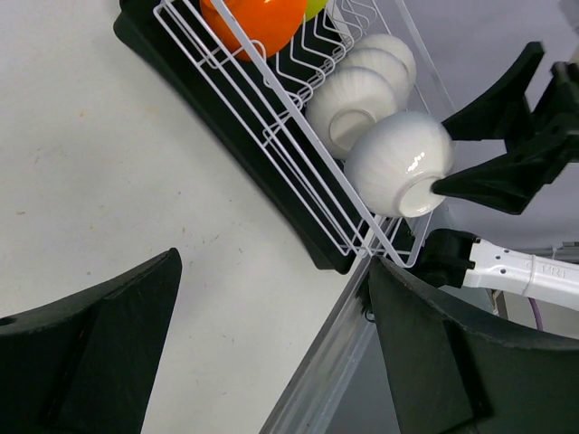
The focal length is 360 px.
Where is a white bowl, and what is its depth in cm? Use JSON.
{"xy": [394, 163], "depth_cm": 33.4}
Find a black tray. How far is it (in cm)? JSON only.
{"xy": [137, 27], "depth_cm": 33.7}
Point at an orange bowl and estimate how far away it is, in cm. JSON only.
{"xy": [270, 22], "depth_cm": 32.4}
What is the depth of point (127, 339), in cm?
10.1
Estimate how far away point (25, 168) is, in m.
0.30
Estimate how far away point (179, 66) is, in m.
0.36
